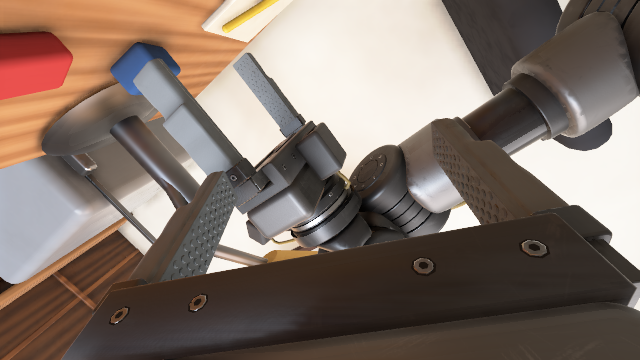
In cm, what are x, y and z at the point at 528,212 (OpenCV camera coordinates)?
(5.7, 0.9, 7.7)

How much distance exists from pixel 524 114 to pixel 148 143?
23.63 inches

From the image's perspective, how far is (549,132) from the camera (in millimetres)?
225

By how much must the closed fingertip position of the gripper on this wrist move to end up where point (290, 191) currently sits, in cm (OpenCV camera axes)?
(-2.3, 1.7, 3.3)

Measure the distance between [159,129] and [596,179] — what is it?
4.395 feet

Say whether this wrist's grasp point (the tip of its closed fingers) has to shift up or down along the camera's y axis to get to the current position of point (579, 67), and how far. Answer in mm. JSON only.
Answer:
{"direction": "up", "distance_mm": 69}

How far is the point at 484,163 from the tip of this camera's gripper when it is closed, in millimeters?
76

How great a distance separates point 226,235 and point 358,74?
0.875 metres

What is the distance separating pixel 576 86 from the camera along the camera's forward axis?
0.198 m

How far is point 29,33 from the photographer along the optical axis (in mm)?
274

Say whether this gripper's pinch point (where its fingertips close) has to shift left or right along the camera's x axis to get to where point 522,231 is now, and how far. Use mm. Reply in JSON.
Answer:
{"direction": "right", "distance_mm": 38}

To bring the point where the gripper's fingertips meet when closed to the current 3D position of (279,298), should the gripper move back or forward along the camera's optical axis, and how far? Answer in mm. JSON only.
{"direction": "back", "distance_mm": 93}

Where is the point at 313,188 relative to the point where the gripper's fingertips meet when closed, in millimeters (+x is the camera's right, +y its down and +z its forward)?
(-8, 15, 53)

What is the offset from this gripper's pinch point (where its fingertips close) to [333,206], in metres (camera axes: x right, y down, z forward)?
(0.007, 0.030, 0.069)

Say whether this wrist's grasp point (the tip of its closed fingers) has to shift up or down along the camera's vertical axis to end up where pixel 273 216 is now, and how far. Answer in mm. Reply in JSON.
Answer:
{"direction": "down", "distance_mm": 35}

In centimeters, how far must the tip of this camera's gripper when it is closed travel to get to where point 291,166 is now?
5.0

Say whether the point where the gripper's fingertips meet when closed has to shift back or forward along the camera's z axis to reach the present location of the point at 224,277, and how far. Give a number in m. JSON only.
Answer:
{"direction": "back", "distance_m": 0.083}

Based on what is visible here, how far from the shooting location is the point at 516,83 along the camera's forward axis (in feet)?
0.748

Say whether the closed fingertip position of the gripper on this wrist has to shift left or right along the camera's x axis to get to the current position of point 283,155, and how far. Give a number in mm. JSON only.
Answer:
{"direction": "left", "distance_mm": 29}

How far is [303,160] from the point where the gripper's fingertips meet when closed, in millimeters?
66
